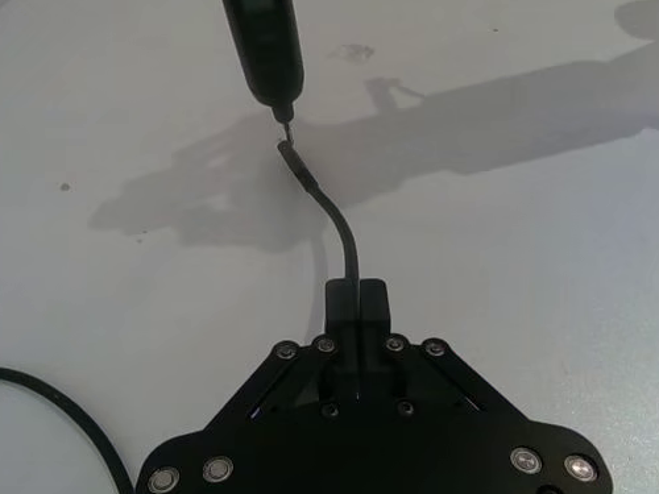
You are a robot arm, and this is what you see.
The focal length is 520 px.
The spot at pixel 380,389 — depth? Use a full sentence.
In camera coordinates, the spot at pixel 380,389 has a depth of 14 centimeters.
If you stretched a string from the spot at pixel 264,275 straight to the spot at pixel 548,53, how long would it be? Use a full sentence.
The real-world distance between the spot at pixel 264,275 and the spot at pixel 548,53 is approximately 22 centimeters.
Estimate the camera's range to the spot at pixel 316,385. Use a full sentence.
The spot at pixel 316,385 is at a depth of 14 centimeters.
